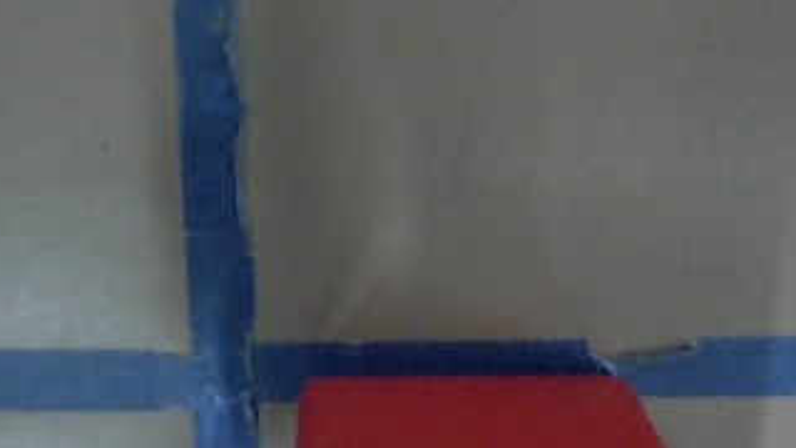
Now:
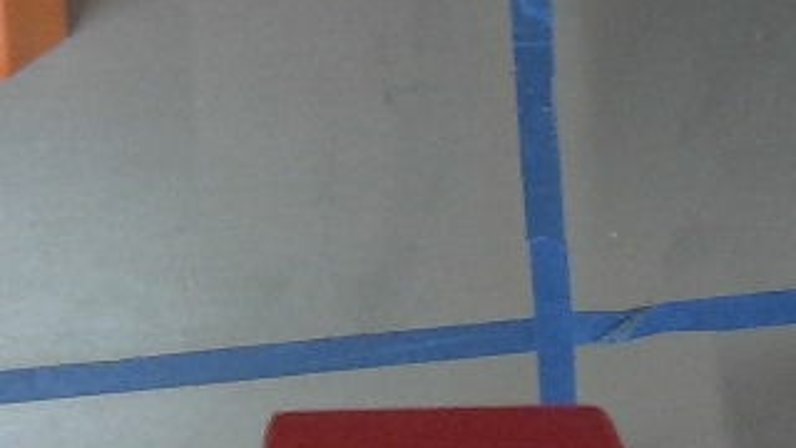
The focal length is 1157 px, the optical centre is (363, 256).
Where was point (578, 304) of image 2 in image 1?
out of view
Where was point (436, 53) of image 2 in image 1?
out of view
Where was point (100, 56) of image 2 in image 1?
out of view
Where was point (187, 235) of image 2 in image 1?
out of view
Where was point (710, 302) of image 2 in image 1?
out of view
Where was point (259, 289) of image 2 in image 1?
out of view
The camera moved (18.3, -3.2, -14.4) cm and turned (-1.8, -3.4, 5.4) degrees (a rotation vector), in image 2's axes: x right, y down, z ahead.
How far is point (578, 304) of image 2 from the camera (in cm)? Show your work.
Same point in image 1: out of view, so can't triangulate
Depth by eye: about 30.2 cm
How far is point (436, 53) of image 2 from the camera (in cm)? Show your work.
Same point in image 1: out of view, so can't triangulate
Depth by eye: about 28.1 cm
